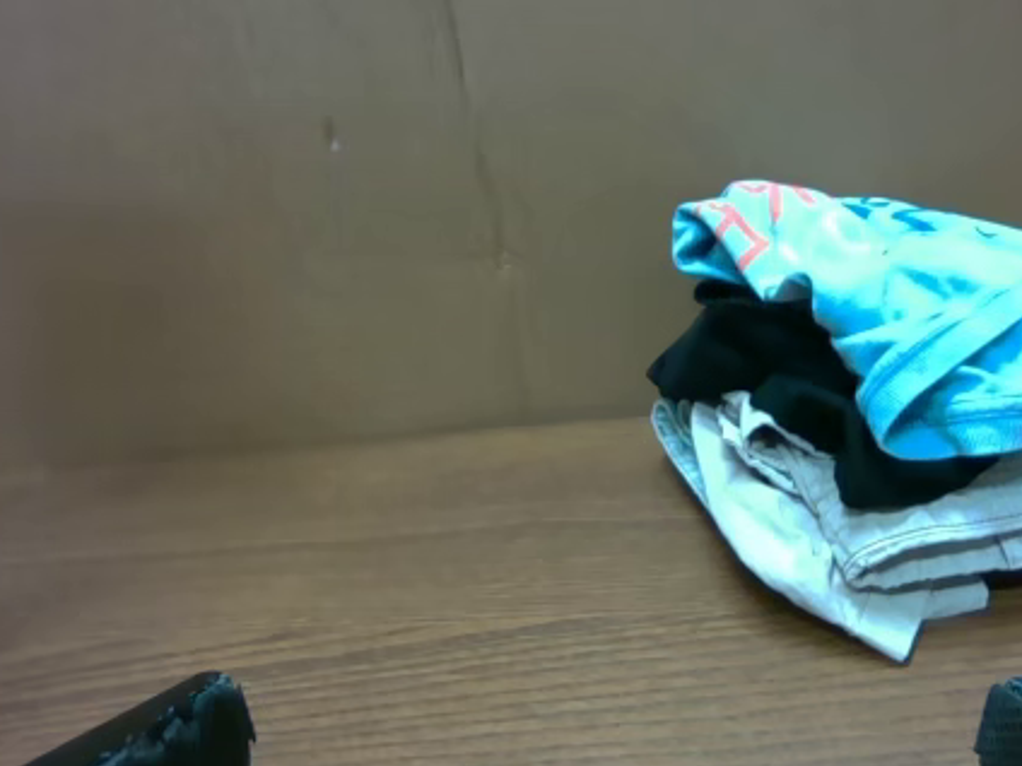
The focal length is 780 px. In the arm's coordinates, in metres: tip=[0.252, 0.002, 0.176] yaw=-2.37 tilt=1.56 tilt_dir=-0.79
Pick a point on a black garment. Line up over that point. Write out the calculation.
Black garment: at (755, 348)
Where the gripper would land: below the image
Offset right in the image ≈ 0.066 m
Offset up in the image ≈ 0.339 m
Image right, in the arm's axes = (cos(yaw), sin(yaw)) = (cos(-2.37), sin(-2.37)) = (-0.717, -0.697)
Image up, in the arm's axes = (-sin(yaw), cos(yaw)) = (0.697, -0.717)
Move = offset right × image right + offset up × image up = 0.066 × (-0.717, -0.697) + 0.339 × (0.697, -0.717) = (0.189, -0.289) m
Goal = tip + move = (0.252, 0.002) + (0.189, -0.289) = (0.441, -0.287) m
Distance to move = √(0.189² + (-0.289)²) = 0.345 m
Lined up before the move (within 0.02 m)? 0.345 ≥ 0.02, so no
